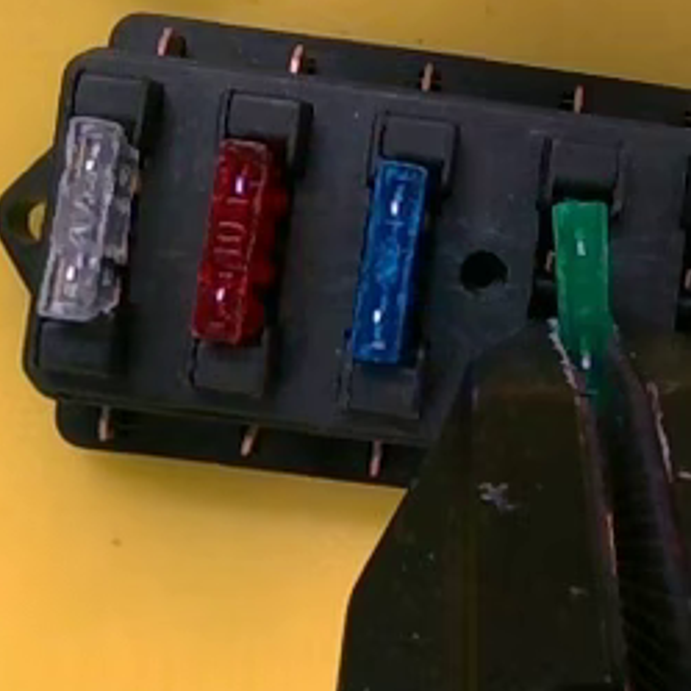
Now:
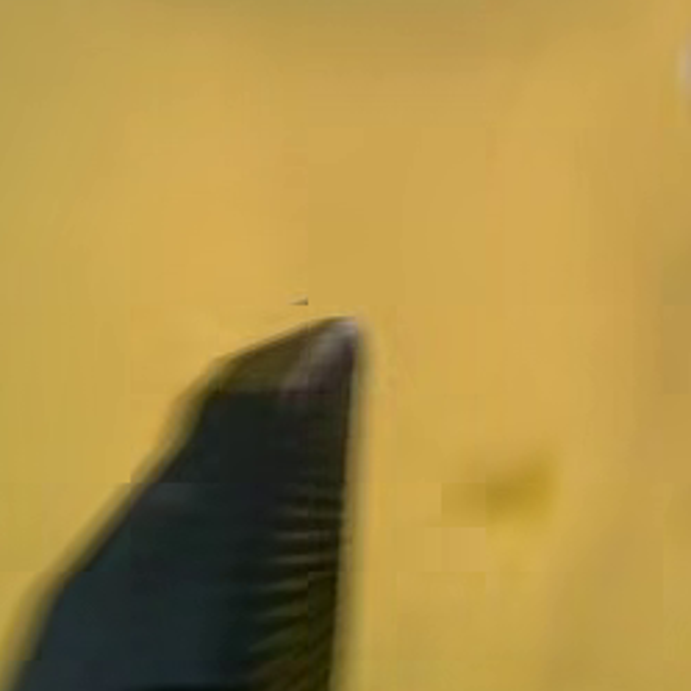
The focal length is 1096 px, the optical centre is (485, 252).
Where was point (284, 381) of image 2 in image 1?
on the gripper
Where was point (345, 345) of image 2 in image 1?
on the gripper
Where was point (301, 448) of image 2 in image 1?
on the gripper
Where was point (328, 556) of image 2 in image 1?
on the gripper
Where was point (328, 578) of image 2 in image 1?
on the gripper
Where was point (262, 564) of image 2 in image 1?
on the gripper
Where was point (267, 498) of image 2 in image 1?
on the gripper
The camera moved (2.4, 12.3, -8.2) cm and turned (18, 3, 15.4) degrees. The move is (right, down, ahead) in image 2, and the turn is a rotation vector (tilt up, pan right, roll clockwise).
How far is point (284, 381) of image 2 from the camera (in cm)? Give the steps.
Match in image 1: it moves with the camera, so can't triangulate
Depth ~ 7.8 cm
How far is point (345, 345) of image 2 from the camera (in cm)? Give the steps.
Match in image 1: it moves with the camera, so can't triangulate
Depth ~ 9.2 cm
